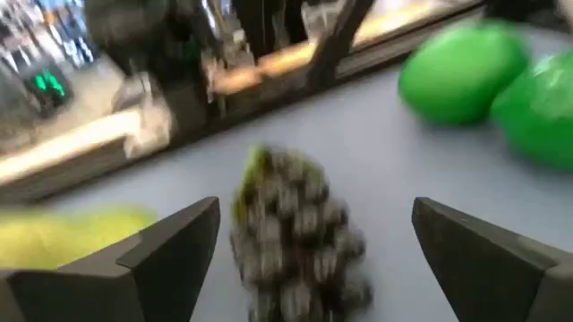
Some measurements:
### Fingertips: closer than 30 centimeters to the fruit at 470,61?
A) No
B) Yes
B)

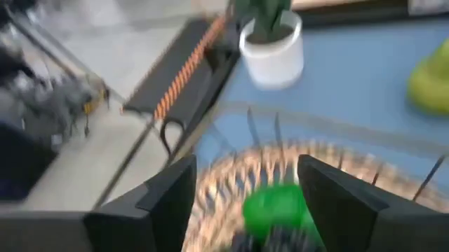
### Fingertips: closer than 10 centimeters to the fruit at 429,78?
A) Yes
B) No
B)

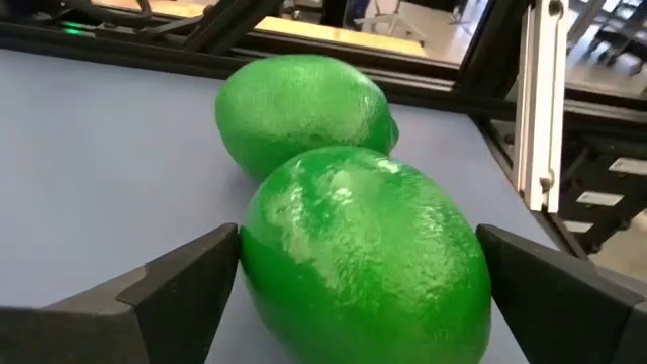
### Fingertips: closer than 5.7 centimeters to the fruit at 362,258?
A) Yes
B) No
A)

